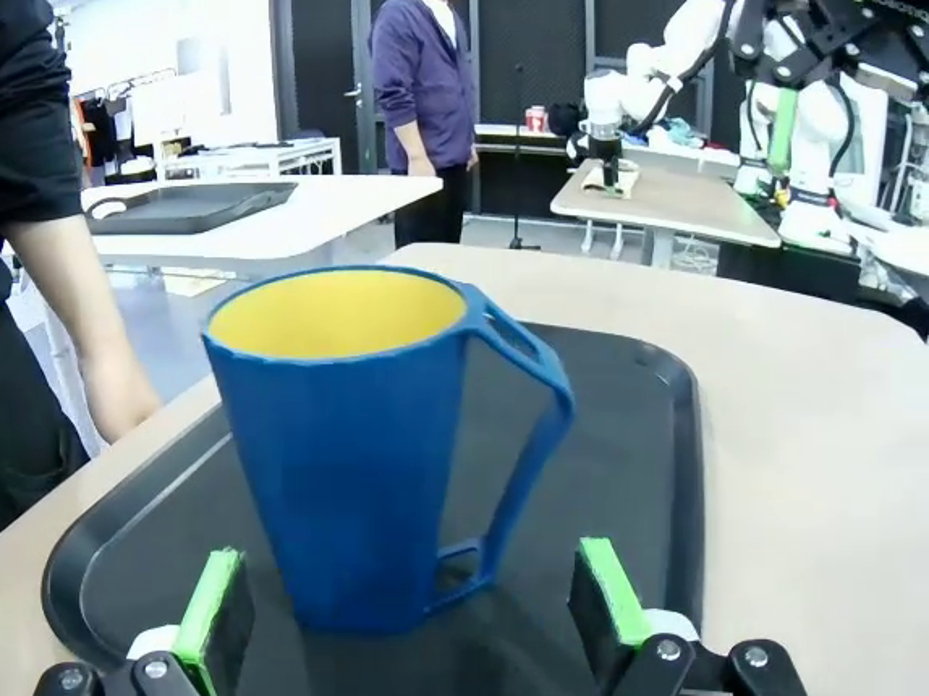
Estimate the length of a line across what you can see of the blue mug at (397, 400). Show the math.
Real span ≈ 13.2 cm
Endpoints: (353, 266), (463, 597)
Span in pixels = √((463 − 353)² + (597 − 266)²) = 349 px
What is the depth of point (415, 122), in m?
1.649
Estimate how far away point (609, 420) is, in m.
0.327
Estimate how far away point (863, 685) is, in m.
0.159
